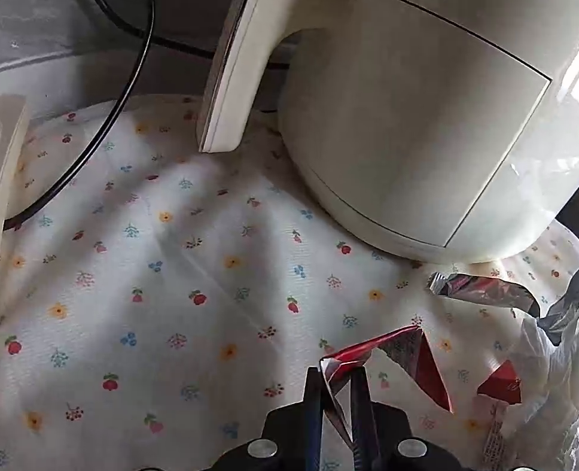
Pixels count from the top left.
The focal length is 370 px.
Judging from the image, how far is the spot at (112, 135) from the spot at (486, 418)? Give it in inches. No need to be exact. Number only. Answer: 11
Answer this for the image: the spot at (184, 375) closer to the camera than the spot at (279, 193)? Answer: Yes
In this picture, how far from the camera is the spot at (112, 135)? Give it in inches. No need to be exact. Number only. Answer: 9
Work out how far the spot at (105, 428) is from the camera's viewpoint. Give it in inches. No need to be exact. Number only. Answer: 4
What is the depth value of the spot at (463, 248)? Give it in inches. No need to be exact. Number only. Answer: 8
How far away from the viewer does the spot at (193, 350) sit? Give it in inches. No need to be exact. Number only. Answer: 6
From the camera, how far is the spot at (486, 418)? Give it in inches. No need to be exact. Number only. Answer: 6
